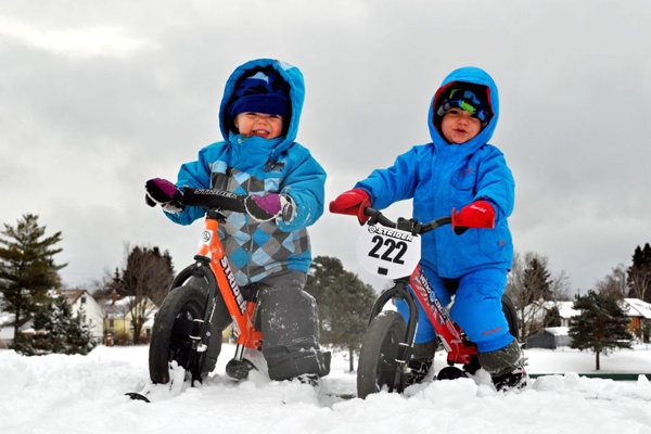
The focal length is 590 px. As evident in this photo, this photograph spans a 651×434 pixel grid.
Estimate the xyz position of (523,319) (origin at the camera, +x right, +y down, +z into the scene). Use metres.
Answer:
(9.41, 4.87, 28.08)

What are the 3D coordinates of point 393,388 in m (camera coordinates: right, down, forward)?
(0.34, 0.85, 2.92)

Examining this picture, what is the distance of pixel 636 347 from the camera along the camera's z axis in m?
30.9

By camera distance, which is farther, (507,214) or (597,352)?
(597,352)

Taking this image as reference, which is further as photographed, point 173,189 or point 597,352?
point 597,352

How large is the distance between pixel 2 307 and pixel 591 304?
992 inches

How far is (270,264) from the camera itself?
3.55m

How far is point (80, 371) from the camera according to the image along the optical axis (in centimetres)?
343

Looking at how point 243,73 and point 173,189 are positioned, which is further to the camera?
point 243,73

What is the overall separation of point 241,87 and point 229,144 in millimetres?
383

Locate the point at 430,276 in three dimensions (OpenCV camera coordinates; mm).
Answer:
(624, 352, 3521)

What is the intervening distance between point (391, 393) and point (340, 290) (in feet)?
60.5

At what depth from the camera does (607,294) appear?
90.9ft

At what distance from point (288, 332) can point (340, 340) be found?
712 inches

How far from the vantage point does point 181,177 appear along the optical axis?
3.78 metres

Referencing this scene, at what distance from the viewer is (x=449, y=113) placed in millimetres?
3615

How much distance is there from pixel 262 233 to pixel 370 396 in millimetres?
1318

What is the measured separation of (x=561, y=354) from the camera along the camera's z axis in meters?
29.6

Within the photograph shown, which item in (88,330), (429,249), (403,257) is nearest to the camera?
(403,257)

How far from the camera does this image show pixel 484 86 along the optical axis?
11.7 feet

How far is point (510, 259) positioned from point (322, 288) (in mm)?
17746

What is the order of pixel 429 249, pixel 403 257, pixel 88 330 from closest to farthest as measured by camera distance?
pixel 403 257 → pixel 429 249 → pixel 88 330

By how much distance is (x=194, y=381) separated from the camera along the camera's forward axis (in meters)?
3.16
